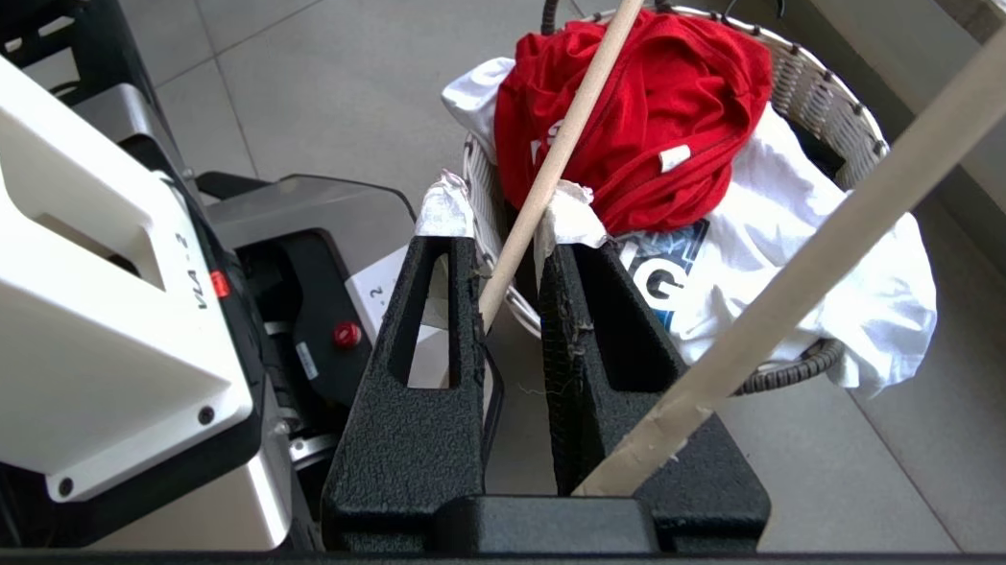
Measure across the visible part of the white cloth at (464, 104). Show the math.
Real size ~ 5.7 cm
Edge pixels: (442, 100), (495, 110)
Apparent size = sqrt((495 - 442)**2 + (110 - 100)**2) = 54 px
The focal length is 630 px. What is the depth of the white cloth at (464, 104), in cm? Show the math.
Distance = focal length * real size / apparent size = 630 * 5.7 / 54 = 66.5 cm
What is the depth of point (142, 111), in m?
0.52
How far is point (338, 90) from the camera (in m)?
1.14
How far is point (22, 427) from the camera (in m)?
0.34
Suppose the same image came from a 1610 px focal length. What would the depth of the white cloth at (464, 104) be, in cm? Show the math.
Distance = focal length * real size / apparent size = 1610 * 5.7 / 54 = 169.9 cm
